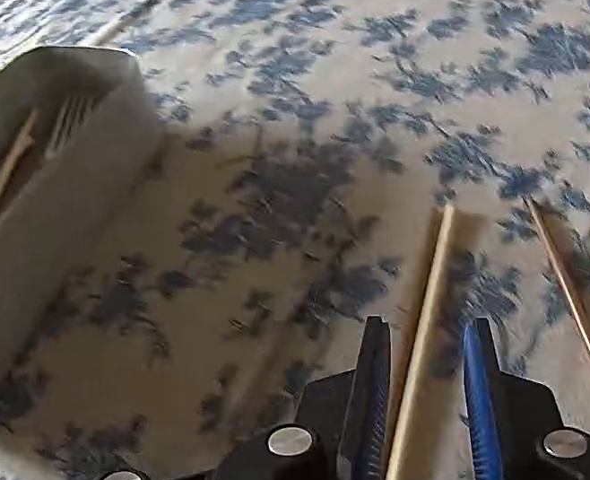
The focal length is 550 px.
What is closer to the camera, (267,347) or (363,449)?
(363,449)

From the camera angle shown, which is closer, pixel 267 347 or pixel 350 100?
pixel 267 347

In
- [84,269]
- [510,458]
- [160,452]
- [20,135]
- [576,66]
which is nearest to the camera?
[510,458]

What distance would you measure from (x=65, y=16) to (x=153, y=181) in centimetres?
30.1

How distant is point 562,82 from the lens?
28.3cm

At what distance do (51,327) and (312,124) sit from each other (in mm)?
172

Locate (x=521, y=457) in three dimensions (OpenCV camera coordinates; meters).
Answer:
(0.033, 0.035, 0.076)

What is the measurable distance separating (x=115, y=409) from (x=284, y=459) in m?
0.157

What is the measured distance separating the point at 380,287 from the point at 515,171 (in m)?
0.090

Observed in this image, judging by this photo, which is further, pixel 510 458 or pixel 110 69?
pixel 110 69

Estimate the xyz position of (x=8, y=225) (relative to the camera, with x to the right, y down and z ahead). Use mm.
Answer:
(-126, -4, 218)

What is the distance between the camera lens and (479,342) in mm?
109

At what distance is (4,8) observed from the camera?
0.556m

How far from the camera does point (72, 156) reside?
0.795ft

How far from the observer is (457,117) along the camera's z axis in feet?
0.917

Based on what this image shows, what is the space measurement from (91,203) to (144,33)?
20.8cm

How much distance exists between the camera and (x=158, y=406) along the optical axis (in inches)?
8.23

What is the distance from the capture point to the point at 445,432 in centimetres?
17.9

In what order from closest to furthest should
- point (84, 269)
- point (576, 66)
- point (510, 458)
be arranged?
1. point (510, 458)
2. point (84, 269)
3. point (576, 66)

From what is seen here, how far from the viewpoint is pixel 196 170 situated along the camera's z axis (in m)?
0.291

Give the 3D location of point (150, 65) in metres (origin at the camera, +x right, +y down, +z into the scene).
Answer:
(-0.109, -0.121, 0.376)

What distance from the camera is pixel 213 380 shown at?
21.2 cm

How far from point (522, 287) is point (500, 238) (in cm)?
2.7
